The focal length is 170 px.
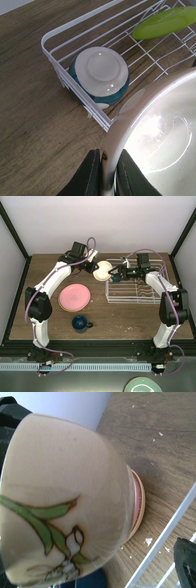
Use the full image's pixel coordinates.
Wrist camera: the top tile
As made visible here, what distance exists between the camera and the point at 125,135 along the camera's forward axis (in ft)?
0.227

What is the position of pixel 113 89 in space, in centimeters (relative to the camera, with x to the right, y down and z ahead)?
(2.6, -1.4, 27.0)

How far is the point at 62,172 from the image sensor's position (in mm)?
278

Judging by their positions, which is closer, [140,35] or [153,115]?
[153,115]

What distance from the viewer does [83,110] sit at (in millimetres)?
323

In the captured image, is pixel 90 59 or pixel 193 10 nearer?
pixel 90 59

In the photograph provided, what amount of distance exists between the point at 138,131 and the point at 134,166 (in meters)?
0.061

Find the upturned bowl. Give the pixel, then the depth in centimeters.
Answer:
(100, 76), 26.3 centimeters

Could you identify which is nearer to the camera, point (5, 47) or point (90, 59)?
point (90, 59)

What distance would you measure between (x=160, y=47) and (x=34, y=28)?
30.5 centimetres

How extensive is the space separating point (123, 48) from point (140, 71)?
70 millimetres

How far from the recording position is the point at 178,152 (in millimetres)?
131

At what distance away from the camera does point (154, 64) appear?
1.300 ft

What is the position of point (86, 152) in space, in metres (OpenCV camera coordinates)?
(-0.020, 0.098, 0.297)

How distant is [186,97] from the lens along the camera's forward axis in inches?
4.55

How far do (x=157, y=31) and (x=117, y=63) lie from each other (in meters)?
0.111

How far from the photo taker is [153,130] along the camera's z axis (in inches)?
5.09

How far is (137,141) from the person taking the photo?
12.6cm
